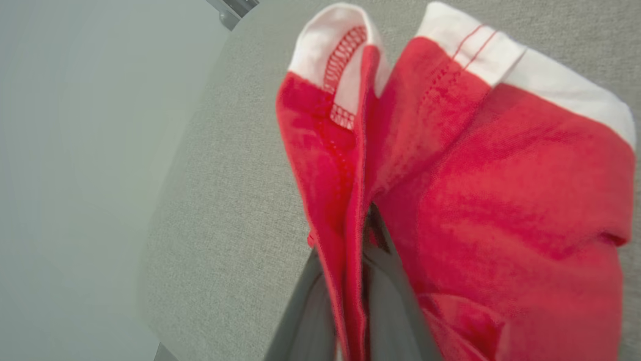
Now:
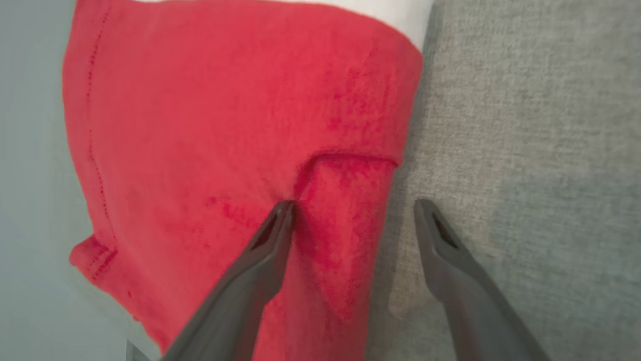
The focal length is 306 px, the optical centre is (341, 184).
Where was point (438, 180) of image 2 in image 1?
[638, 265]
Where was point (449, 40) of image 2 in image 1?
[640, 161]
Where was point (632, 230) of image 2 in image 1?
out of view
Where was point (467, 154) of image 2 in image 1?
out of view
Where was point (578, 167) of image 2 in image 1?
out of view
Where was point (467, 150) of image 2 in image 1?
out of view
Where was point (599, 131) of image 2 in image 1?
out of view
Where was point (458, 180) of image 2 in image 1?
out of view
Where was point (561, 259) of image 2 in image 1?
out of view
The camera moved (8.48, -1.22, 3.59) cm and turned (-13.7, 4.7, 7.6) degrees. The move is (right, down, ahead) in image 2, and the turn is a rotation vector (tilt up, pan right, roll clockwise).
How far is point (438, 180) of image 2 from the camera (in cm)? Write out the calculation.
In image 1: (638, 265)
Lens distortion: too large to triangulate
Estimated depth ~ 10.3 cm
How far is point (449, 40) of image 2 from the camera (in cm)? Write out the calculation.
In image 1: (640, 161)
Lens distortion: too large to triangulate
Estimated depth ~ 10.3 cm
